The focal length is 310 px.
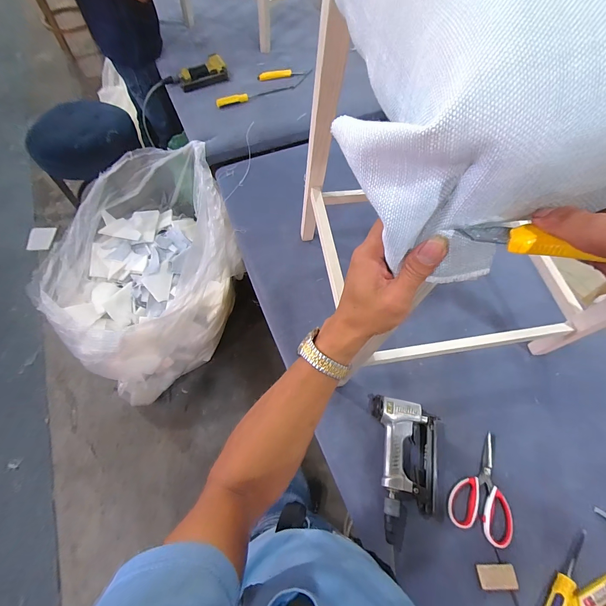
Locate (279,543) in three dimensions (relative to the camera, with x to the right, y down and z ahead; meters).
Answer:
(-0.037, 0.358, 0.453)

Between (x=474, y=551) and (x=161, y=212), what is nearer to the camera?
(x=474, y=551)

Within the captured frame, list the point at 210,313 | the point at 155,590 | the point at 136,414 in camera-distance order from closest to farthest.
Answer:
the point at 155,590, the point at 210,313, the point at 136,414

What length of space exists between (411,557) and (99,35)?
1.94 meters

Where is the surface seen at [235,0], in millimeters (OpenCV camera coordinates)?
(-322, -1410, 1425)

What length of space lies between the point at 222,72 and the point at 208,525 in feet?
4.79

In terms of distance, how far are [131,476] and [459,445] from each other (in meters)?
1.31

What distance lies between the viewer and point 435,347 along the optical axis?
613mm

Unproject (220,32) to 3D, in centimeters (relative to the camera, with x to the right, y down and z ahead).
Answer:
(-36.5, -118.0, 132.5)

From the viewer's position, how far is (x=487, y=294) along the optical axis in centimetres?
86.5

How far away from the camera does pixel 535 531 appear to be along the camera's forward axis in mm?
603

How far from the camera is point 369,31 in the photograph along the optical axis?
29.2 centimetres

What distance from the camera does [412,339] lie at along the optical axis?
773 mm

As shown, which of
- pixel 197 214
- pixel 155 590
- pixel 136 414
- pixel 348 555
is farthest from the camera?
pixel 136 414

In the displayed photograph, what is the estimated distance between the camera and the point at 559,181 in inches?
7.63

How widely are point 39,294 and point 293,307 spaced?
44.30 inches

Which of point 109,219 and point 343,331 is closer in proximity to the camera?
point 343,331

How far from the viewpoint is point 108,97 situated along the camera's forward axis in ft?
6.01

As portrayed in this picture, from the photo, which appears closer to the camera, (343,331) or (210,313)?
(343,331)

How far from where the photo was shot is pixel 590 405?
0.72 meters

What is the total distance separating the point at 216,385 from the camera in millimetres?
1462

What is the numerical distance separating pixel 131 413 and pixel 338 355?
1438 mm

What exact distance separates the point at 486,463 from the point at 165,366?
113.0 cm
